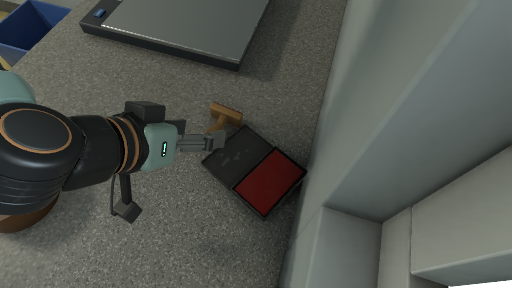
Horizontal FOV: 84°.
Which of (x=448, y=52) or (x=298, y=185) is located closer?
(x=448, y=52)

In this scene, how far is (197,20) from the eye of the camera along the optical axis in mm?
598

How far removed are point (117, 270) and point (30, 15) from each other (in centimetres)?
211.5

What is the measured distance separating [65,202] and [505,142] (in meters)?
0.522

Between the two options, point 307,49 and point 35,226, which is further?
point 307,49

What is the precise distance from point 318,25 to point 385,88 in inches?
23.48

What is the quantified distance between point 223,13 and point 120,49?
235 millimetres

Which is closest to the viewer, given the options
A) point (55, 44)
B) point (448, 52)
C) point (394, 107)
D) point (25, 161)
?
point (448, 52)

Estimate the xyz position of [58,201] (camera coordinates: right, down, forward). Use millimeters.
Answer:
(-307, 89, 442)

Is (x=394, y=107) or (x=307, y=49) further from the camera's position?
(x=307, y=49)

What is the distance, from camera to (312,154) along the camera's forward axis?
471 mm

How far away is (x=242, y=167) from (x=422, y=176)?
1.117 ft

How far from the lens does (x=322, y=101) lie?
1.850 feet

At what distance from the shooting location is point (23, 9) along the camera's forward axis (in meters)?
1.751

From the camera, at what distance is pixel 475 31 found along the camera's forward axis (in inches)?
3.47

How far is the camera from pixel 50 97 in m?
0.542

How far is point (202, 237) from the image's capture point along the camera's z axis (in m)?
0.423

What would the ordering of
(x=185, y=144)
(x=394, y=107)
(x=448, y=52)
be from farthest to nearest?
1. (x=185, y=144)
2. (x=394, y=107)
3. (x=448, y=52)

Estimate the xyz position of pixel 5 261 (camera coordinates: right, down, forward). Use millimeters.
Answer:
(-349, 164, 397)

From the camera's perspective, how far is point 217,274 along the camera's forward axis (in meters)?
0.399

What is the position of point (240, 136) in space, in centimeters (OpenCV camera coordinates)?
(-2.8, -1.3, 51.1)

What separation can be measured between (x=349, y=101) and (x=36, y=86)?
59.8 cm

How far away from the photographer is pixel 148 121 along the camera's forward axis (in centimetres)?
32.7
